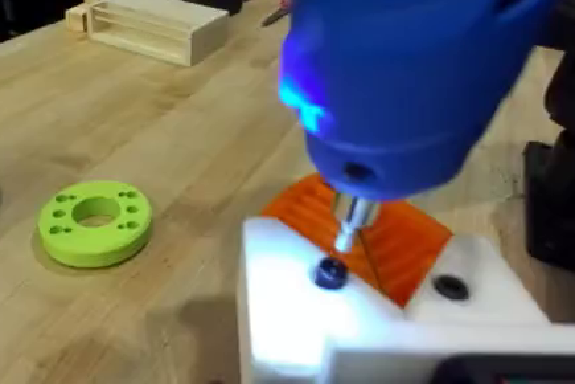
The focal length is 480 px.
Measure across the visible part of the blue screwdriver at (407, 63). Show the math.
True size ~ 5.1 cm
Edges: (288, 33), (509, 89)
Size in the image = sqrt((509 - 288)**2 + (89 - 33)**2) = 228 px
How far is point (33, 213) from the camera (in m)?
0.409
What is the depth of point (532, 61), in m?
0.780
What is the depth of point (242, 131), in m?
0.541
